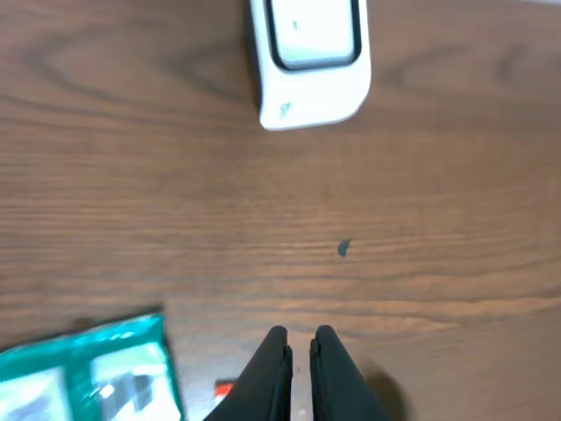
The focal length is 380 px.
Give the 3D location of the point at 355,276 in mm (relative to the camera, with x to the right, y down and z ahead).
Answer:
(69, 60, 343)

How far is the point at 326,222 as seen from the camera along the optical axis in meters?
0.34

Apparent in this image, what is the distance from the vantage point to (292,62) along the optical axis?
28.1 centimetres

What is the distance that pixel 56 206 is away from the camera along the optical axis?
0.991 feet

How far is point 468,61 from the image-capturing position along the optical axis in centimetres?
38.7

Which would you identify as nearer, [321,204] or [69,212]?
[69,212]

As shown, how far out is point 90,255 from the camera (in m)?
0.30

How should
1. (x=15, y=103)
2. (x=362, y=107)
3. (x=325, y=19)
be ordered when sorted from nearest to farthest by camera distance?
(x=325, y=19)
(x=15, y=103)
(x=362, y=107)

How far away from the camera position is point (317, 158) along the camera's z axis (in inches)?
13.62

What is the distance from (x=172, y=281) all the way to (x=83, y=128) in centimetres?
14.2

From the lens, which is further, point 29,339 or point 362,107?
point 362,107

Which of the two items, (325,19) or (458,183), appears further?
(458,183)

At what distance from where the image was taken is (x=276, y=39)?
275mm

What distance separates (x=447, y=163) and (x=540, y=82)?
0.16m

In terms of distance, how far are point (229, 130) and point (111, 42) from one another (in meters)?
0.12

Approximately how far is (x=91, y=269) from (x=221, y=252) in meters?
0.10

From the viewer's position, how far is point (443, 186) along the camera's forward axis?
36.8cm

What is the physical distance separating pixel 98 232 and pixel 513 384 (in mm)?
411

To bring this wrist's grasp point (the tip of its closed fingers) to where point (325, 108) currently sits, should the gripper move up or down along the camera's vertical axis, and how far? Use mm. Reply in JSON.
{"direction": "up", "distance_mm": 118}

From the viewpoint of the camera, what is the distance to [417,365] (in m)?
0.35

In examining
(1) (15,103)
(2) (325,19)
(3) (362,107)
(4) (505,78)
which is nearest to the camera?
(2) (325,19)

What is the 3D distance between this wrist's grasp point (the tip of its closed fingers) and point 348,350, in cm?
26.3

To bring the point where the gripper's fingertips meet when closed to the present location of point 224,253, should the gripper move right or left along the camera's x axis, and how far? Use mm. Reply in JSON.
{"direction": "left", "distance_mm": 50}

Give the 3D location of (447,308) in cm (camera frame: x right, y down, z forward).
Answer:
(16.1, 9.4, 35.7)

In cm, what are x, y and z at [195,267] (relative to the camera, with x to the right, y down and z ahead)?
(-7.0, 4.7, 31.7)

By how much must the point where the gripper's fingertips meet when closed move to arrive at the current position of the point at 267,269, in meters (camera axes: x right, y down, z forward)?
(-0.015, 0.017, 0.233)

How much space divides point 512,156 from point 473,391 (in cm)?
24.2
